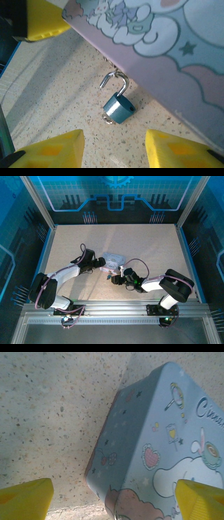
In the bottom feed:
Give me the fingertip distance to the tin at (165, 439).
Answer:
5.1 cm
